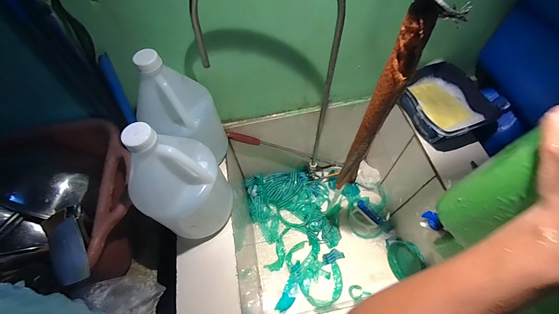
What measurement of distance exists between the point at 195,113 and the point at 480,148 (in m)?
0.668

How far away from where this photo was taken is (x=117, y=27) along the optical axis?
44.8cm

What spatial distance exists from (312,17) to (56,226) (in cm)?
54.2

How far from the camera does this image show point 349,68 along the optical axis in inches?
25.52

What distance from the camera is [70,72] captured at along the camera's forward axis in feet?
1.618

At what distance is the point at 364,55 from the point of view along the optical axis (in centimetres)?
60.6

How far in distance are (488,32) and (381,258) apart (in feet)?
2.305

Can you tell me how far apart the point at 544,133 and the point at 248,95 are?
550 mm

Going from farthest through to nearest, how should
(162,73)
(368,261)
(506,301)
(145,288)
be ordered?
1. (368,261)
2. (145,288)
3. (162,73)
4. (506,301)

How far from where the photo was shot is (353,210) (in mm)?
937

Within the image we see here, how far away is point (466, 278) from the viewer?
20.9 cm

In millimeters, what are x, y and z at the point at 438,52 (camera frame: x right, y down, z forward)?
(436, -286, 716)

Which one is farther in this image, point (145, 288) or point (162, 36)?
point (145, 288)

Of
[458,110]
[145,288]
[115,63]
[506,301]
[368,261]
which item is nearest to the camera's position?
[506,301]

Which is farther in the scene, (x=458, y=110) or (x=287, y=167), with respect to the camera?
(x=287, y=167)

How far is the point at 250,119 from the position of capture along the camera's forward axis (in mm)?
719

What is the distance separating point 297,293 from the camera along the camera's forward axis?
82.7 cm

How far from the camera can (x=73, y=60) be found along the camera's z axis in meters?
0.474

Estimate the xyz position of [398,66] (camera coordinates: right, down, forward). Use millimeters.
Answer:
(139, -106, 306)

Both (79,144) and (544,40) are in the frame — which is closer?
(544,40)

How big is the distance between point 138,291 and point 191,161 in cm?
36.4

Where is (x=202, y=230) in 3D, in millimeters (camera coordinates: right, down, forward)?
(-159, 152, 541)

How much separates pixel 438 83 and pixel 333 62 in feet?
1.260
